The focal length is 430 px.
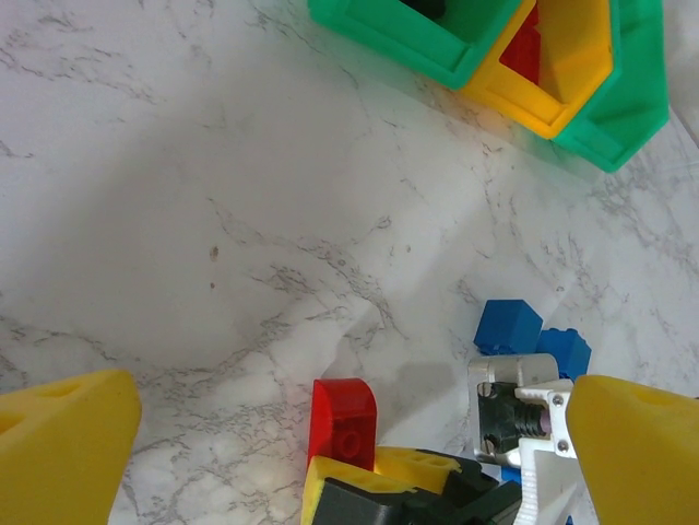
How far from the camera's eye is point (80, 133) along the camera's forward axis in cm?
18.5

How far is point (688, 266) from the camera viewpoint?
0.636 meters

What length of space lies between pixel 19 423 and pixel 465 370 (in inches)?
11.53

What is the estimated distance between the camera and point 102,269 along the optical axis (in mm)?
186

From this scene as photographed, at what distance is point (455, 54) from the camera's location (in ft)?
0.916

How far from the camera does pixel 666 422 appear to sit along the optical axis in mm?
70

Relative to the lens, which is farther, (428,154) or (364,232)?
(428,154)

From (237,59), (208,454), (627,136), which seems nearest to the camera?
(208,454)

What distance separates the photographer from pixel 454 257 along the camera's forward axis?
1.062ft

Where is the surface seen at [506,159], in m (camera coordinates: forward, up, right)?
(0.376, 0.089, 0.140)

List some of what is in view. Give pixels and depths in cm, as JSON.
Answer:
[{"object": "red lego", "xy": [344, 416], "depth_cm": 21.9}]

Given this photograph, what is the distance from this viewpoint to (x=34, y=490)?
0.067 metres

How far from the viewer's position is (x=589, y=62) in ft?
1.120

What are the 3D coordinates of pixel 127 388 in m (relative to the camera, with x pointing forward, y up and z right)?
(0.090, -0.027, -0.047)

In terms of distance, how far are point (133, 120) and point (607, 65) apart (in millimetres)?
344

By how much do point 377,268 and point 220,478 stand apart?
14.8cm

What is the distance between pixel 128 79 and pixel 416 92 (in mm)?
197

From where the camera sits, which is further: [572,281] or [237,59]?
[572,281]
